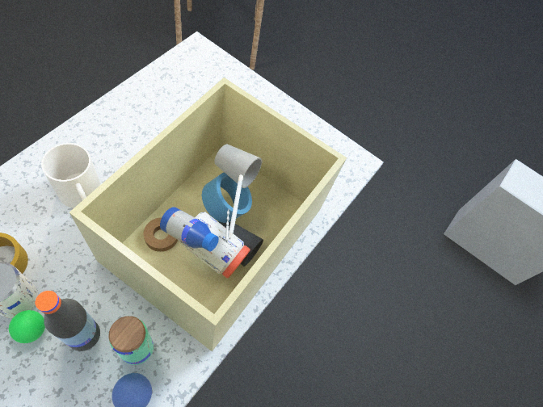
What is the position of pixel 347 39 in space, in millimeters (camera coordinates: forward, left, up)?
(2582, -446, 962)

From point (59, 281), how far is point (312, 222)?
544mm

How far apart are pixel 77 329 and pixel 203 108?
45.8 cm

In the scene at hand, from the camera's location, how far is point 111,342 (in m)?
0.713

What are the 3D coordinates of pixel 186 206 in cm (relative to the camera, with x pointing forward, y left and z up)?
(99.2, 19.1, -0.6)

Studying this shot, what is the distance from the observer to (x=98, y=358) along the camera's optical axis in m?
0.823

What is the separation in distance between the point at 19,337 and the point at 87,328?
0.131 m

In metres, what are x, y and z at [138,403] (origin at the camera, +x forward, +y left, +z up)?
(0.747, 0.224, -0.336)

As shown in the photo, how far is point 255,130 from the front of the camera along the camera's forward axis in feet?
3.099

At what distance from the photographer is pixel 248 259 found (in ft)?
3.111

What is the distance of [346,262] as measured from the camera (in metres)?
1.904

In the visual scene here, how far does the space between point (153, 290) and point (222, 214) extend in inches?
8.10

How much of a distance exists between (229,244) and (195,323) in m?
0.158

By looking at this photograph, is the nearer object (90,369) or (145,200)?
(90,369)

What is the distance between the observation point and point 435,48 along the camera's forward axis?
104.56 inches

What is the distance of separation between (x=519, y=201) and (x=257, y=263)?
1.329 metres

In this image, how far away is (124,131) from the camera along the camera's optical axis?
1067mm

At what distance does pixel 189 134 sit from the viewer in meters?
0.894

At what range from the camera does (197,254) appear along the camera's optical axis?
839 mm
